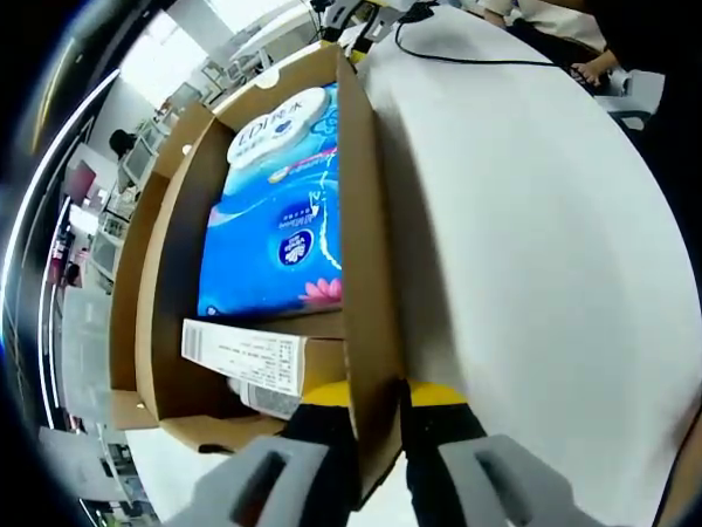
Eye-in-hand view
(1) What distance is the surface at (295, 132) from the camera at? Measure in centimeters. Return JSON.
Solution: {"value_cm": 16.7}
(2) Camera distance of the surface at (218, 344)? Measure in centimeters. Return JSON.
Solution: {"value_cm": 12.6}
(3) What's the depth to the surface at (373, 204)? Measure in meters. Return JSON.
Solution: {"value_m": 0.140}
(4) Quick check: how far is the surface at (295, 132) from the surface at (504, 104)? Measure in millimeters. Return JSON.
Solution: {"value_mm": 199}
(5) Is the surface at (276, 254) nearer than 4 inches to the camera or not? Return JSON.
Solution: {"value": false}
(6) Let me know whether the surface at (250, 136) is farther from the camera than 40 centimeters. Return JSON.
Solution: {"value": false}
